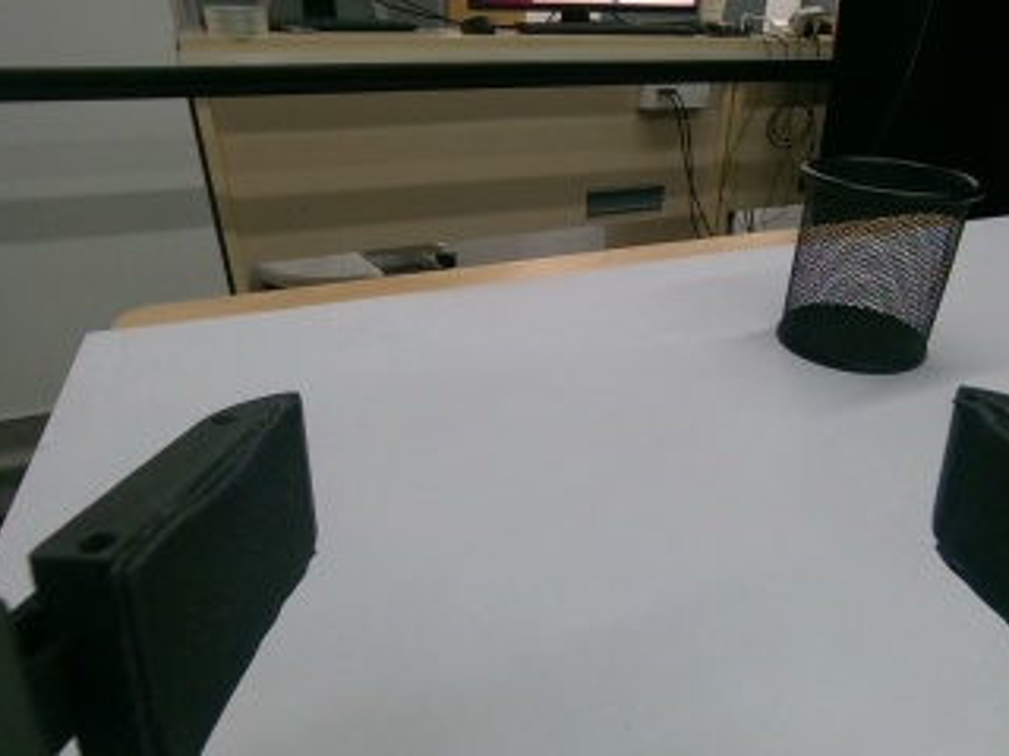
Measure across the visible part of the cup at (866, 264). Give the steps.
Actual size ~ 7.6 cm
Endpoints: (796, 253), (948, 277)
Apparent size = sqrt((948 - 796)**2 + (277 - 253)**2) = 154 px
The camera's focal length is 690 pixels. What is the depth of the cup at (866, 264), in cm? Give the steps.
Depth = focal length * actual size / apparent size = 690 * 7.6 / 154 = 34.1 cm
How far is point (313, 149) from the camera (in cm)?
135.0
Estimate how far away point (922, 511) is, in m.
0.265
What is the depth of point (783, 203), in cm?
186.1
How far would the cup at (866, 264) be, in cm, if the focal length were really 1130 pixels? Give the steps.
Depth = focal length * actual size / apparent size = 1130 * 7.6 / 154 = 55.8 cm
